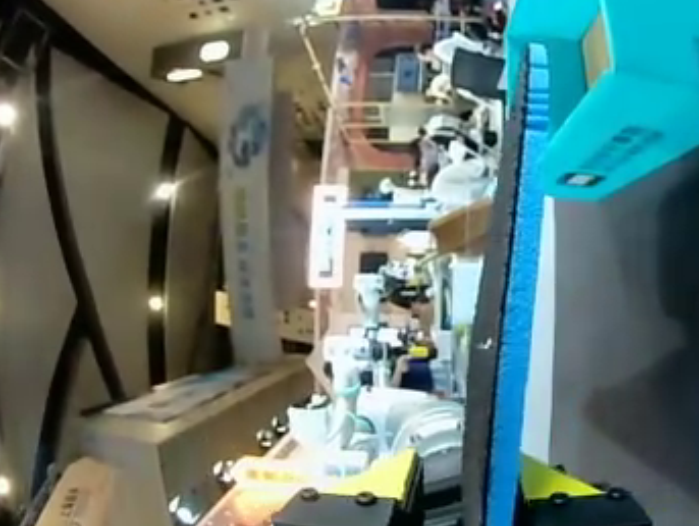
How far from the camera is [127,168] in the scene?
6196mm

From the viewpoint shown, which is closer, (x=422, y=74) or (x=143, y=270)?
(x=422, y=74)

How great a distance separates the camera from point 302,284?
7.368m

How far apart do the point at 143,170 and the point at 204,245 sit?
194.9 centimetres

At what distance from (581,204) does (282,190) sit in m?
6.671

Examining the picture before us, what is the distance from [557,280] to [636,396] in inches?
14.51

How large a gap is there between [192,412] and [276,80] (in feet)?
16.840

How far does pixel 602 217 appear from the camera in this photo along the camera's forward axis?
549 mm

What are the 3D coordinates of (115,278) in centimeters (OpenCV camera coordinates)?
(-372.5, 15.7, 601.5)

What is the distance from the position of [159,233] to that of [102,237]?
1.344 m

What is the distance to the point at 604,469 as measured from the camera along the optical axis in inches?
18.95

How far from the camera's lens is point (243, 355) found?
25.229ft

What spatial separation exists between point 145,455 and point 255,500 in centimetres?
161.7

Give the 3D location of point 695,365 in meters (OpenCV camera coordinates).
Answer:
(0.323, 0.096, 0.300)

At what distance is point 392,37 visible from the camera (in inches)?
229.10

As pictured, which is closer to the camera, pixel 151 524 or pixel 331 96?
pixel 151 524

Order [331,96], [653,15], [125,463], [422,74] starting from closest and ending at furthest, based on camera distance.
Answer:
[653,15], [125,463], [422,74], [331,96]

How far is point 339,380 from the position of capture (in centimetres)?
157.2

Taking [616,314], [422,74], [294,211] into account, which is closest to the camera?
[616,314]

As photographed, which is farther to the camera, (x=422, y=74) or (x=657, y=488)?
(x=422, y=74)

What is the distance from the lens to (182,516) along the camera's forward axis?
13.887 ft

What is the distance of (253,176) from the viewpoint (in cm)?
691.3

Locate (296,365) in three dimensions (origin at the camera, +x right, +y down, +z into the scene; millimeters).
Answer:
(-983, 1781, 7438)
